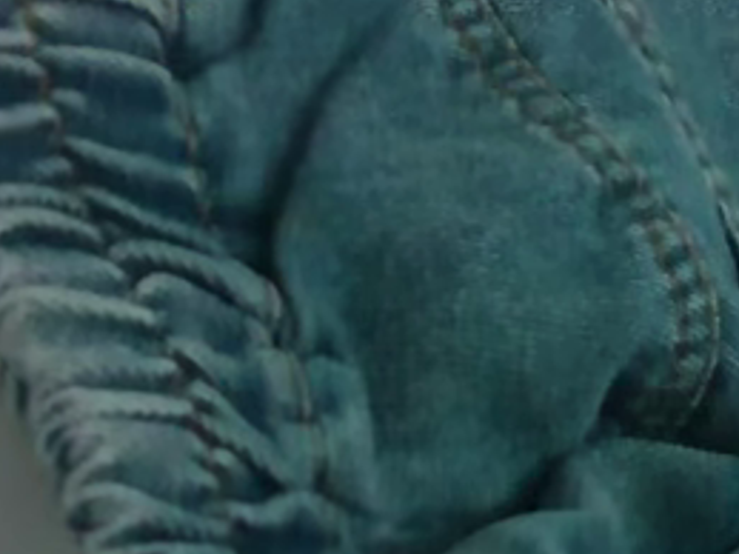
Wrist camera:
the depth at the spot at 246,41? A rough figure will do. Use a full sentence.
The depth at the spot at 246,41 is 9 inches.
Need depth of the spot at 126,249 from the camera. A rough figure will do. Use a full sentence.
Measured from the camera, the spot at 126,249 is 8 inches away.
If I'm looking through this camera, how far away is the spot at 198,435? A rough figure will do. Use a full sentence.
The image puts the spot at 198,435 at a depth of 8 inches.
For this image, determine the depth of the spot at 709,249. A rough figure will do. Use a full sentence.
Judging by eye, the spot at 709,249 is 9 inches from the camera.
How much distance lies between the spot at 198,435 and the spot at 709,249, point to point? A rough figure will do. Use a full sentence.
The distance of the spot at 198,435 from the spot at 709,249 is about 3 inches.
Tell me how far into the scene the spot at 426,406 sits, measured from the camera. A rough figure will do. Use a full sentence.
In this image, the depth of the spot at 426,406 is roughly 8 inches.
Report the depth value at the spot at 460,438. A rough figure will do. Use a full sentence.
Measured from the camera, the spot at 460,438 is 8 inches away.
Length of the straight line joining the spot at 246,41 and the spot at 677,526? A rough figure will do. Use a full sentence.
Going straight from the spot at 246,41 to the spot at 677,526 covers 3 inches.
